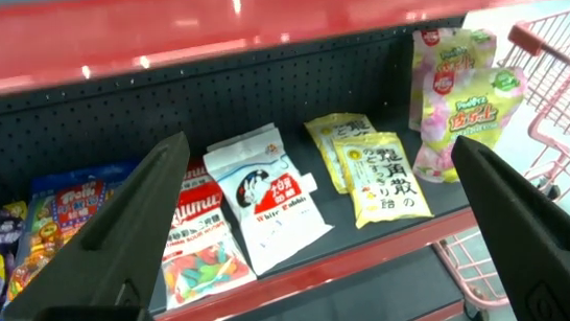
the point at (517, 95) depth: 52 centimeters.
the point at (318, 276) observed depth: 53 centimeters.
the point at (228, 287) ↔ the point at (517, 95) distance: 53 centimeters.
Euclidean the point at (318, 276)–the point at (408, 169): 25 centimeters.
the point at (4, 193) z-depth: 58 centimeters.
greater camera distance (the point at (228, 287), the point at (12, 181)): The point at (12, 181).
